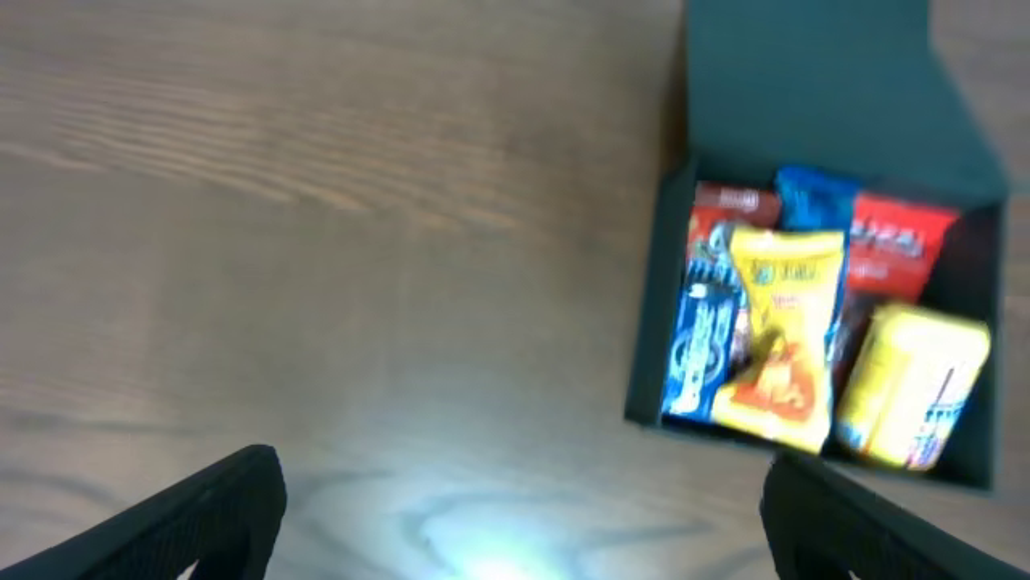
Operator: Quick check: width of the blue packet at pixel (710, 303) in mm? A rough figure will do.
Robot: 33
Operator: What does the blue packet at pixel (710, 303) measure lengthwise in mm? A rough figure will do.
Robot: 80
